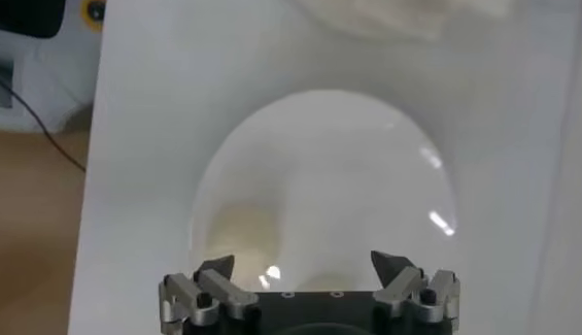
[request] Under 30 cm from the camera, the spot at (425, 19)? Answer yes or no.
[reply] No.
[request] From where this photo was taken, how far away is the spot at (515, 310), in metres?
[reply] Roughly 0.484 m.
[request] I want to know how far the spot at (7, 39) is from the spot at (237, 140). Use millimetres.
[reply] Roughly 768 mm.
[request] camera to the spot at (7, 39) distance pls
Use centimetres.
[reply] Roughly 78.2 cm.
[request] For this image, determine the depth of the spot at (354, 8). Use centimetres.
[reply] Roughly 40.5 cm.
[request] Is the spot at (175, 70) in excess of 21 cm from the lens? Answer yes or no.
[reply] Yes.
